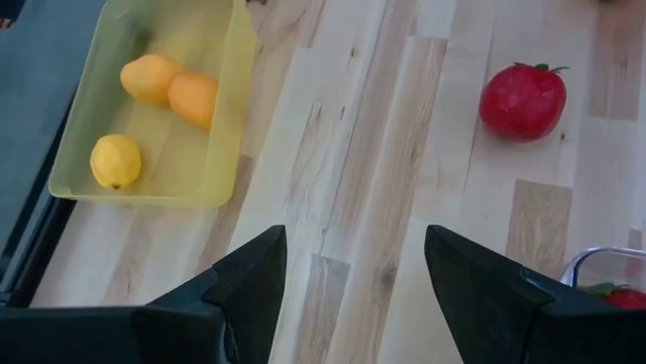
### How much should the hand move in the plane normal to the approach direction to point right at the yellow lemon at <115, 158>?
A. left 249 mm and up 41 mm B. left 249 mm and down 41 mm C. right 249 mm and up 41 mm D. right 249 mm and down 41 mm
B.

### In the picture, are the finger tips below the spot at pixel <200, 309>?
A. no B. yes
A.

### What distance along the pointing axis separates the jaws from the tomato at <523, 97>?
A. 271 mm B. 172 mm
B.

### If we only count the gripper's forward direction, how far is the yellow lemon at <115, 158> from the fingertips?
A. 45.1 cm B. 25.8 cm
B.

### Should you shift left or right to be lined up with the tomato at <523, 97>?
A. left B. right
B.

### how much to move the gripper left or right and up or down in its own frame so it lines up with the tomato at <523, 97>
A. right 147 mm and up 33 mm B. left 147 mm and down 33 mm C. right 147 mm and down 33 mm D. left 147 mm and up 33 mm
A.

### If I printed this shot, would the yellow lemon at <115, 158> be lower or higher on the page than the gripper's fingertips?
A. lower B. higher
B.

